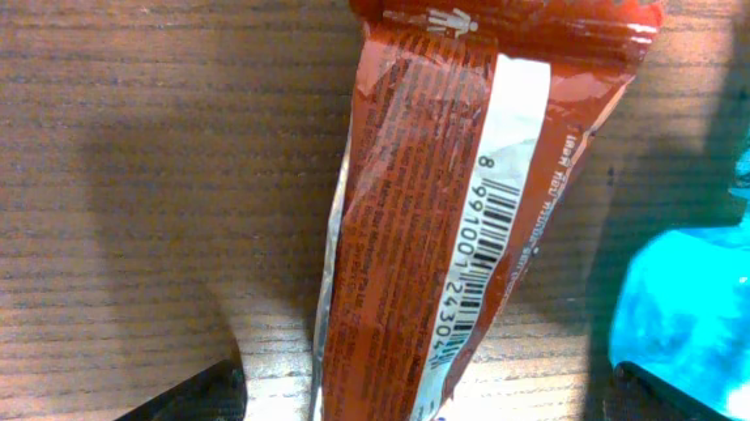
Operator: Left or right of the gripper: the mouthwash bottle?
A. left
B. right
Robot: B
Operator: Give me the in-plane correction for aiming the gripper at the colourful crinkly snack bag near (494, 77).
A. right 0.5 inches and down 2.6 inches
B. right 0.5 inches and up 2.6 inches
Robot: B
